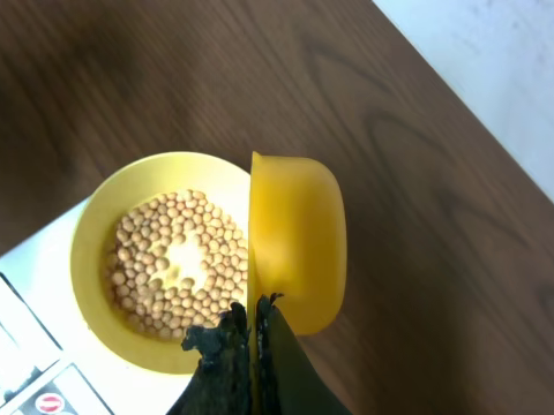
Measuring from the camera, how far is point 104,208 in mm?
195

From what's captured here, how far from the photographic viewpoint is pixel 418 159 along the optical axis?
0.38 metres

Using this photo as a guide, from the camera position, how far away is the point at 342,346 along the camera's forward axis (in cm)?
30.5

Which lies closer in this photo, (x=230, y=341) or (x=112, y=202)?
(x=230, y=341)

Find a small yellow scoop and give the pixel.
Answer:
(299, 242)

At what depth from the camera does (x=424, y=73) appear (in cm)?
40.5

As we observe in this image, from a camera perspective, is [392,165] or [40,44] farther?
[392,165]

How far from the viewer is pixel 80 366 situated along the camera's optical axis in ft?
0.71

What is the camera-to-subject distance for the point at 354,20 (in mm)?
389

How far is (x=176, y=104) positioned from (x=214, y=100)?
1.28 inches

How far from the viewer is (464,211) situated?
1.251 feet

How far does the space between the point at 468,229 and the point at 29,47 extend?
16.32 inches

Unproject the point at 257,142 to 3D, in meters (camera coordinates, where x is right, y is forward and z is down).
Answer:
(-0.017, 0.319, -0.055)

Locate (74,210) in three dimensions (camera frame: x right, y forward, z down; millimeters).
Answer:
(-134, 235, 2)

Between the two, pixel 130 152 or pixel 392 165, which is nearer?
pixel 130 152

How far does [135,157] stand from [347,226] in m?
0.18

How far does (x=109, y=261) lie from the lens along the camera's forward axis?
207 millimetres

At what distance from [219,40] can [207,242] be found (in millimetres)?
194
